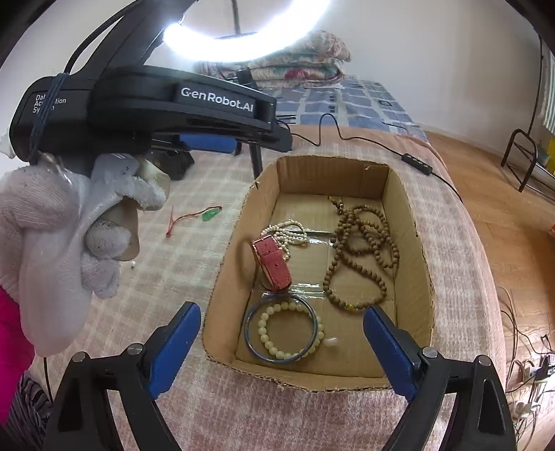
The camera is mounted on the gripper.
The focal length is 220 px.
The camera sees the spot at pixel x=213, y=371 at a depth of 17 cm.
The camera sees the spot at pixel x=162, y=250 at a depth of 29 cm.
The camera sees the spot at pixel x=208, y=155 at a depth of 47 cm.
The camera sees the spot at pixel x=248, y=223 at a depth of 24 cm.
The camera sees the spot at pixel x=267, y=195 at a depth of 29 cm.
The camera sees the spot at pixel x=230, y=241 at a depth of 20 cm.
